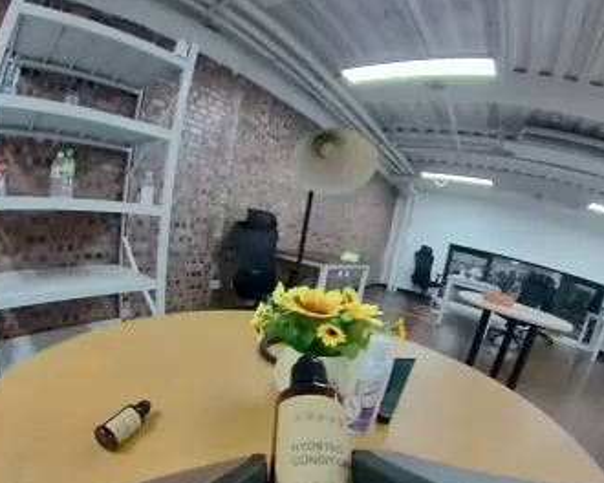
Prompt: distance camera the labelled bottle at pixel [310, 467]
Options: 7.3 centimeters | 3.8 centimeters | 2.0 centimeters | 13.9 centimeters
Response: 7.3 centimeters

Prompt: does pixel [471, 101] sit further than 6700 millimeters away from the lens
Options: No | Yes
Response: No

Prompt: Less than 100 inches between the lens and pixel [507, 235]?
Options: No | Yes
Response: No

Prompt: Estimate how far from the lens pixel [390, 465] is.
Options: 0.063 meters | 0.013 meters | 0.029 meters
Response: 0.063 meters

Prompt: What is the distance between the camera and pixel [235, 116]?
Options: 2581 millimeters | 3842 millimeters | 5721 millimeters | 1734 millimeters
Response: 2581 millimeters

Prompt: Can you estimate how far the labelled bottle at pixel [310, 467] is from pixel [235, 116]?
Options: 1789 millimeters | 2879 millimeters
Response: 2879 millimeters

